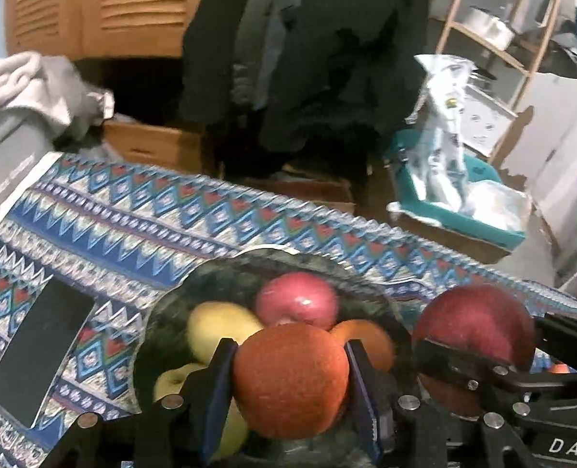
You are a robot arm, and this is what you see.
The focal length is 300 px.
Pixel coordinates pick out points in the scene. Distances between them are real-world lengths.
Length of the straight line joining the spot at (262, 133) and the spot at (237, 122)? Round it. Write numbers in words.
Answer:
ten centimetres
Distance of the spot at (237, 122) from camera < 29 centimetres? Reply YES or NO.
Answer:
NO
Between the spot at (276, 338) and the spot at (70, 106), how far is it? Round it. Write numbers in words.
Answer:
seventy-one centimetres
